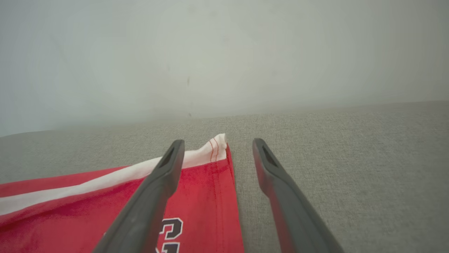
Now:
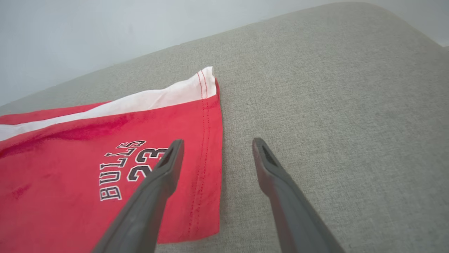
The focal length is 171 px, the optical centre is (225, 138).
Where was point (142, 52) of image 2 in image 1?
[200, 97]
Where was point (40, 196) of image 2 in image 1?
out of view
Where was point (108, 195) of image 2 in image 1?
out of view
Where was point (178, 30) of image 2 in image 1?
[249, 83]
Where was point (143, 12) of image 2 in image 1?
[215, 57]
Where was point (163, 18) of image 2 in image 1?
[236, 67]
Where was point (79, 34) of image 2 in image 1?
[137, 67]
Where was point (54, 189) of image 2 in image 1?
out of view
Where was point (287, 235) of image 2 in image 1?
on the gripper
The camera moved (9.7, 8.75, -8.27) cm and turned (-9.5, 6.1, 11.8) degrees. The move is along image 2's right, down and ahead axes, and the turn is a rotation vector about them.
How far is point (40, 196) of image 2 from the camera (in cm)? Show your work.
Match in image 1: out of view, so can't triangulate
Depth: about 17.5 cm
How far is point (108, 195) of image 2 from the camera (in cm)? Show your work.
Match in image 1: out of view, so can't triangulate
Depth: about 16.3 cm
